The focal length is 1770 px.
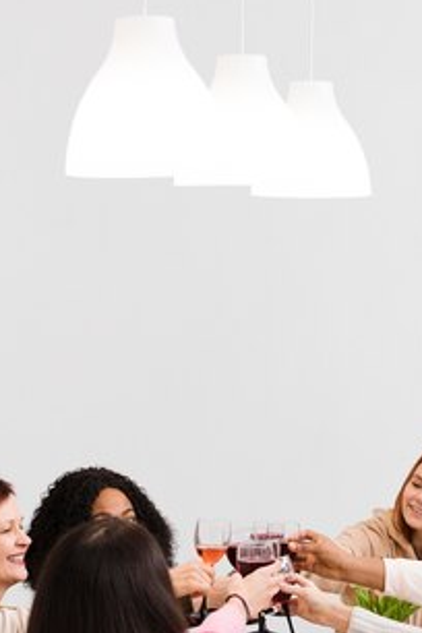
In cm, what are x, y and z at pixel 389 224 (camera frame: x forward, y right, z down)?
(519, 53, -27)

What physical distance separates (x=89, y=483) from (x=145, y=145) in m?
1.51

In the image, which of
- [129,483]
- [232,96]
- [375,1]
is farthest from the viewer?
[375,1]

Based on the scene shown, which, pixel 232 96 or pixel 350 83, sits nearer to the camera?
pixel 232 96

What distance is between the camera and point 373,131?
5.20 m

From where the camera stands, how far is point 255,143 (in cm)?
308

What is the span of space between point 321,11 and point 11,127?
104 cm

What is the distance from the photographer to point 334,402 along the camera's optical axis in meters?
5.26

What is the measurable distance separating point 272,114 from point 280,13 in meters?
2.25

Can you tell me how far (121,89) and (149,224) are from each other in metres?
2.57

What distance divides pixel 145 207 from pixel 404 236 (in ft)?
2.63

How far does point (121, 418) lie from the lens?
5440mm

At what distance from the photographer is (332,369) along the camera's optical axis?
17.2 ft

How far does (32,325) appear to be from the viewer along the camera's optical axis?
553 centimetres

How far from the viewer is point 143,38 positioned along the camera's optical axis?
2.84 m

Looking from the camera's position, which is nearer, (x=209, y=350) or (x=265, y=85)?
(x=265, y=85)

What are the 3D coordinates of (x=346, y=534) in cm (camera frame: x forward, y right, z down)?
(428, 33, 53)

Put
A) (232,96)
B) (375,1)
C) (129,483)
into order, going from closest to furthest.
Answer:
1. (232,96)
2. (129,483)
3. (375,1)

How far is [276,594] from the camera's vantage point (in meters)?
3.11

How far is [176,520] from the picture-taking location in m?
5.37

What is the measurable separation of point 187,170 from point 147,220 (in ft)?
7.88

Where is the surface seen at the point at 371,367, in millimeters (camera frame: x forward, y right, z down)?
(5221, 473, 150)
